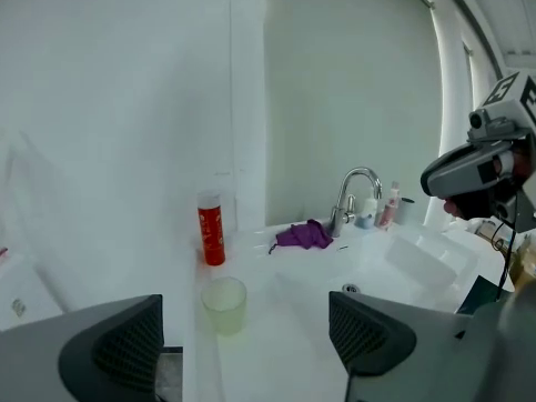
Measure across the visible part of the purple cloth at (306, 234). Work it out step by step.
Real size ~ 18.7 cm
Endpoints: (275, 236), (330, 233)
Apparent size = sqrt((330 - 275)**2 + (236 - 233)**2) = 55 px
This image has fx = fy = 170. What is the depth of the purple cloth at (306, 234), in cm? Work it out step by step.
Depth = focal length * real size / apparent size = 170 * 18.7 / 55 = 57.8 cm
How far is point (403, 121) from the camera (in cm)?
68.4
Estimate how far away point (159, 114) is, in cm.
38.2
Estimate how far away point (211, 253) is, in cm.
45.0
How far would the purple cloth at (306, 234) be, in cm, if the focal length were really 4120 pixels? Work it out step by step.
Depth = focal length * real size / apparent size = 4120 * 18.7 / 55 = 1400.8 cm
